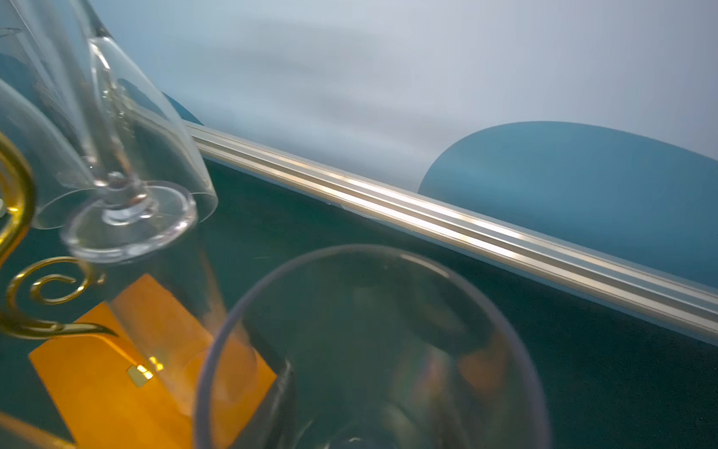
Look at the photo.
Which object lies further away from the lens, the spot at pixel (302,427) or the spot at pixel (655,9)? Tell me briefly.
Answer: the spot at pixel (655,9)
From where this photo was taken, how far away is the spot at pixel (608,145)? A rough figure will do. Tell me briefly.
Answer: About 10 inches.
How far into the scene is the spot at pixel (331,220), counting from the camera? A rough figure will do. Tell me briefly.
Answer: Close to 18 inches.
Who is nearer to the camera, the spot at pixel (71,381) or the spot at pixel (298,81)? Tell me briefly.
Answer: The spot at pixel (71,381) sits closer.
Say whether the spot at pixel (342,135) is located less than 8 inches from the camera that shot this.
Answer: no
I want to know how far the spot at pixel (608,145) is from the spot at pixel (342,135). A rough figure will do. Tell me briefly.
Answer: Straight line: 11 inches.
